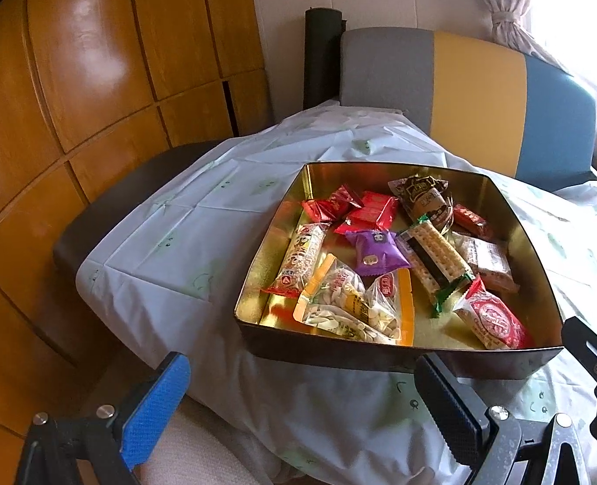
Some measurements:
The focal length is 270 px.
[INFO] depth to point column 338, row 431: 0.160m.
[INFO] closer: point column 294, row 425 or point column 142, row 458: Point column 142, row 458.
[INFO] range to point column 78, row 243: 0.445m.
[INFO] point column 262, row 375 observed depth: 0.201m.
